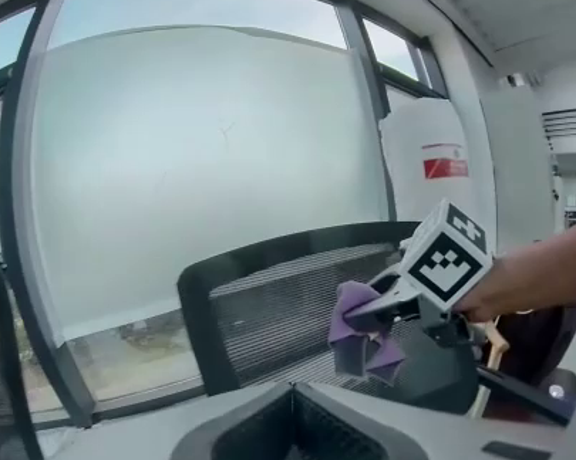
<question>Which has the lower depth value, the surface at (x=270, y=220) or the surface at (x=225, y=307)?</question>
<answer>surface at (x=225, y=307)</answer>
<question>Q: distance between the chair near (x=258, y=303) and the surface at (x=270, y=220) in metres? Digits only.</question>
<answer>0.669</answer>
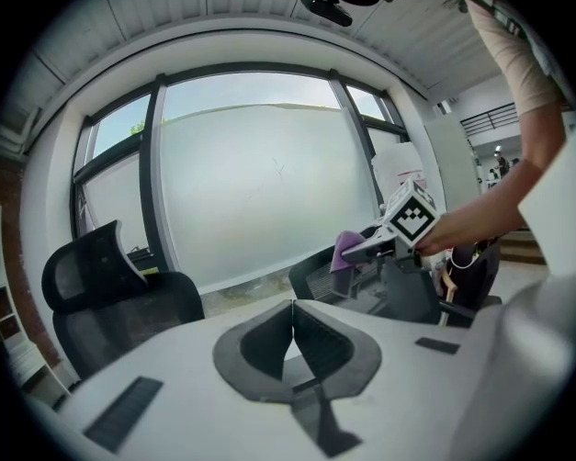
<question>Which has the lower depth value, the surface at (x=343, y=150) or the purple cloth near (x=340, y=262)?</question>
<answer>purple cloth near (x=340, y=262)</answer>
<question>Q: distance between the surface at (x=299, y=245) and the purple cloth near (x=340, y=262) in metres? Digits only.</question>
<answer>0.695</answer>
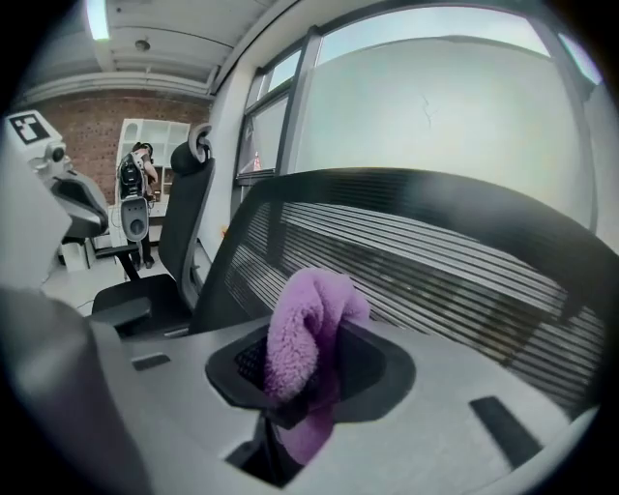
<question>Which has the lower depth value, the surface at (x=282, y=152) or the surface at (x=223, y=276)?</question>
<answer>surface at (x=223, y=276)</answer>
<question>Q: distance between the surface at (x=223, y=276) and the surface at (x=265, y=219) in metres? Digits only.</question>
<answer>0.123</answer>
